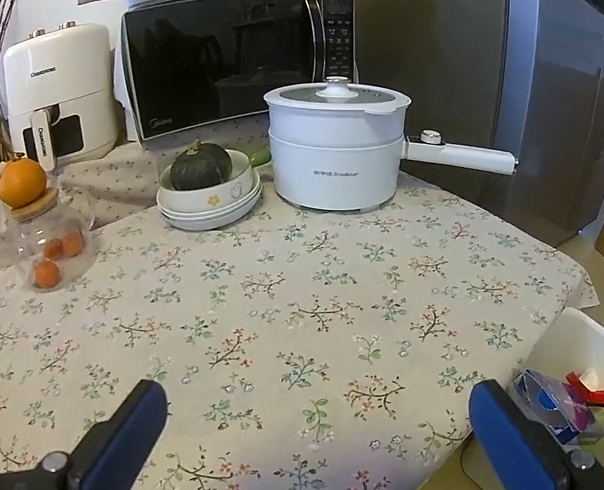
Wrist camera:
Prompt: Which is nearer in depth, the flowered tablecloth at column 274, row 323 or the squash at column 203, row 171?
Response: the flowered tablecloth

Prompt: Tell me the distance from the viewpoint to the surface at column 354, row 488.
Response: 22.8cm

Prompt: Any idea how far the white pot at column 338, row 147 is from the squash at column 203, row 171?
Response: 20.1cm

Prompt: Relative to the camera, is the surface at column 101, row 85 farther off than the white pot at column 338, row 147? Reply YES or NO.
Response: YES

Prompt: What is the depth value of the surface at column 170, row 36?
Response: 51.3cm

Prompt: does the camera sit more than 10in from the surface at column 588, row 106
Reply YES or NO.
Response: YES

